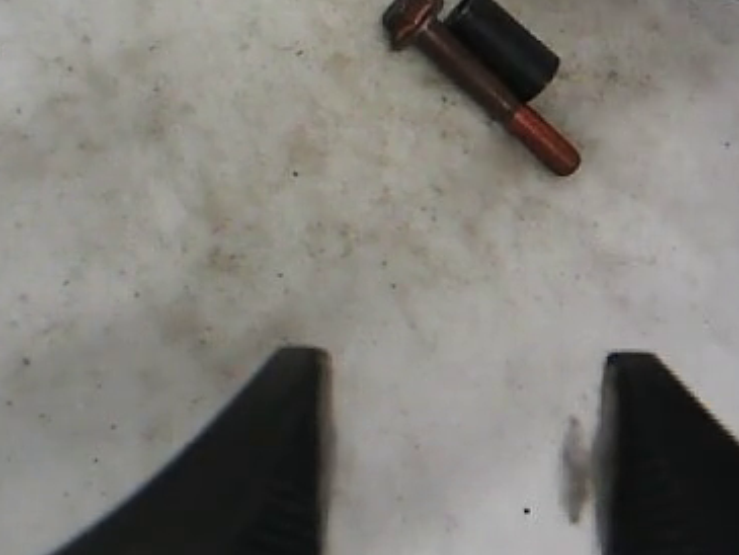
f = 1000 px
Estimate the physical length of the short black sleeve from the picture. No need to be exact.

4 cm

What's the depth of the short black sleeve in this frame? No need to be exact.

29 cm

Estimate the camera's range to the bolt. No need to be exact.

29 cm

